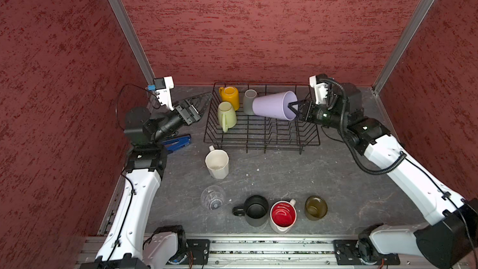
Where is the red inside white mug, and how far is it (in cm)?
(284, 213), 82.0 cm
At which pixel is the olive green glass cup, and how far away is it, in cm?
(316, 208), 84.1 cm
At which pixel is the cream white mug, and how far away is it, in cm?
(217, 161), 90.2 cm
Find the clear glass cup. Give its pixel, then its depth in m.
(213, 196), 0.862 m
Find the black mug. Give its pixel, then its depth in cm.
(255, 208), 83.4 cm
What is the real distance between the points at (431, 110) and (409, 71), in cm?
22.1
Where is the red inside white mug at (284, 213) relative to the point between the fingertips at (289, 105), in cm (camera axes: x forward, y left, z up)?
7.2, 0.9, -37.9
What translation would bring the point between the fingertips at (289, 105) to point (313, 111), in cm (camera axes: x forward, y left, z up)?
-8.8, -5.7, -2.1
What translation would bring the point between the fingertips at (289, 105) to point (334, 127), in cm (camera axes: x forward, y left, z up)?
-11.9, -10.4, -6.3
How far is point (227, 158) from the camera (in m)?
0.851
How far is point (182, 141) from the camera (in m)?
0.991
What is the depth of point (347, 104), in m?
0.565
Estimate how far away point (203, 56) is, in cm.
112.3
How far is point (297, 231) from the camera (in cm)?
80.1
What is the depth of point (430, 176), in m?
0.458
